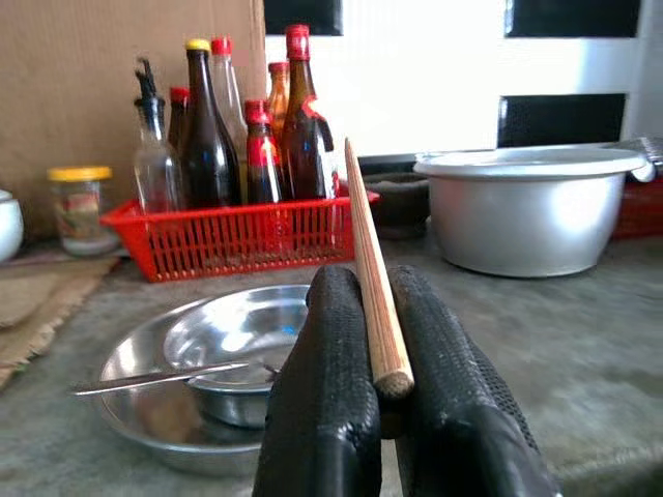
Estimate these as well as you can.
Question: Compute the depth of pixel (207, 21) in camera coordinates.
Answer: I'd estimate 60.4 centimetres.

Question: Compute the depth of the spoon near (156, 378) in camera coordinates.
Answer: I'd estimate 21.4 centimetres.

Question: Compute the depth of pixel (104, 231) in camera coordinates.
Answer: I'd estimate 57.1 centimetres.

